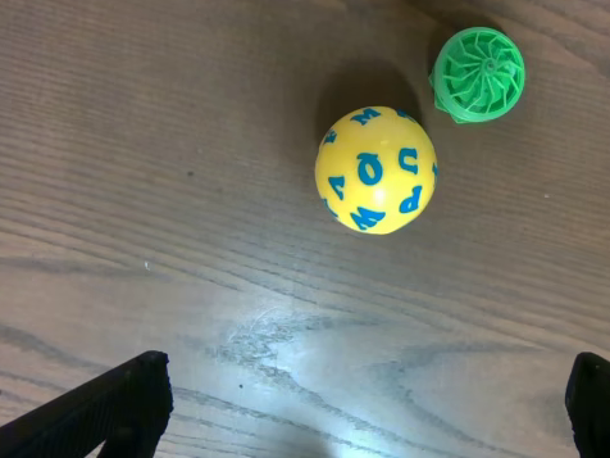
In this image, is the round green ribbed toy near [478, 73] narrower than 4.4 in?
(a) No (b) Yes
(b)
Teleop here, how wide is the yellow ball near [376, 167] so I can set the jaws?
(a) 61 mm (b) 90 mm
(a)
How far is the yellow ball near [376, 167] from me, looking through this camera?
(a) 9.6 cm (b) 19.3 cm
(b)
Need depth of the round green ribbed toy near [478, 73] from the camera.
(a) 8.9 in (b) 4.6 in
(a)
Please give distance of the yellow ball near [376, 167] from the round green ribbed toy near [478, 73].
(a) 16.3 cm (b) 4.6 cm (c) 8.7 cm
(c)
